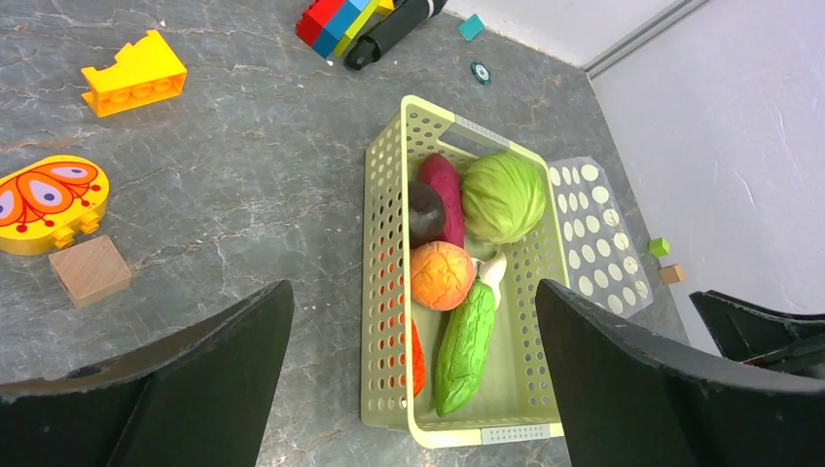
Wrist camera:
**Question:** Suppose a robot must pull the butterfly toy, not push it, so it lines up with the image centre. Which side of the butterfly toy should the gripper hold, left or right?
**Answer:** right

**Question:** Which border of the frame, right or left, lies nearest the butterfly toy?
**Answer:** left

